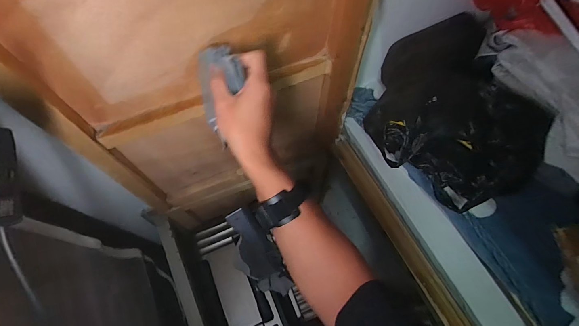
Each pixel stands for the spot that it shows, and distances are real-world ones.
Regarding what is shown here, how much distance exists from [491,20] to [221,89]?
1.934 feet

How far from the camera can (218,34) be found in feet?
1.187

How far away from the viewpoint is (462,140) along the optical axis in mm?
550

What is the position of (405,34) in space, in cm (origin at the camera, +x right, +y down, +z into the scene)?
(23.3, -25.8, 60.3)

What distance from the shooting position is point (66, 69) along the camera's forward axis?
31.8 centimetres

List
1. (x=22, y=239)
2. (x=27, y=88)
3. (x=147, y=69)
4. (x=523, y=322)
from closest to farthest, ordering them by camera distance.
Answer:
(x=27, y=88)
(x=147, y=69)
(x=22, y=239)
(x=523, y=322)

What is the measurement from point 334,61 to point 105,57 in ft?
0.976

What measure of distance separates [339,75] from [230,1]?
0.225m

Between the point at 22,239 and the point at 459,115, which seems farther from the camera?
the point at 459,115

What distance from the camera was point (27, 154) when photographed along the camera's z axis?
418mm

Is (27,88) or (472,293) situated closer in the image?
(27,88)

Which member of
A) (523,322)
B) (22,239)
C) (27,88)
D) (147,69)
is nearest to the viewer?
(27,88)

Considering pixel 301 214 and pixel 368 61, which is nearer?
pixel 301 214

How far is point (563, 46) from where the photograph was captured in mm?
489

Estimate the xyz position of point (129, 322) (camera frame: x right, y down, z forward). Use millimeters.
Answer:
(-315, 314, 594)

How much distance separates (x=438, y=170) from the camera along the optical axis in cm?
54.7

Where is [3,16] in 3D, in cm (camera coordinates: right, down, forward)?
(-24.4, -12.5, 25.8)

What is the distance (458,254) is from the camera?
0.576 m

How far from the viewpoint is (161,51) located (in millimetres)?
348

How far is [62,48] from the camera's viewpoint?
0.299m

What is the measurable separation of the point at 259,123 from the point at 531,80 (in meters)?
0.505

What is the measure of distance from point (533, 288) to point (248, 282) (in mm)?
565

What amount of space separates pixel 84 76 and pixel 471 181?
1.972ft
